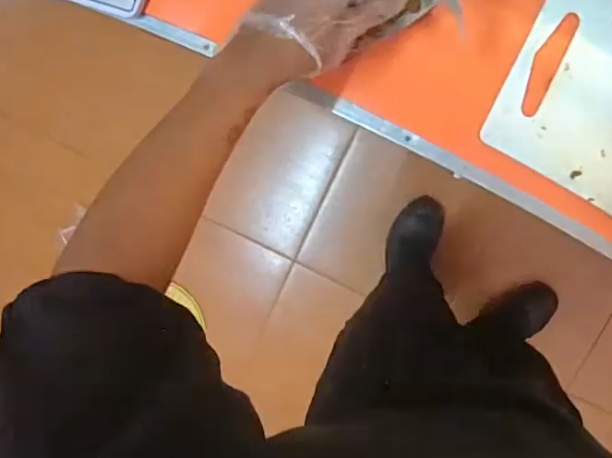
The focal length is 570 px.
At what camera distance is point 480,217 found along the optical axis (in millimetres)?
1336

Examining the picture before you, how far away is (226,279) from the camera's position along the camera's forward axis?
1496mm

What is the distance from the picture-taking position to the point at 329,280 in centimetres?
144.8

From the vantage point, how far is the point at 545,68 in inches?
19.85

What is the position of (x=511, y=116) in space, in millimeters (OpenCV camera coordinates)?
(196, -112, 515)

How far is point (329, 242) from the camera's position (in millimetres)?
1436

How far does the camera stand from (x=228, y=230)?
1.476m

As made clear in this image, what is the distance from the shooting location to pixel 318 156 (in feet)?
4.635

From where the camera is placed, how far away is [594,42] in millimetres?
492

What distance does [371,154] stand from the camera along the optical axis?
54.69 inches
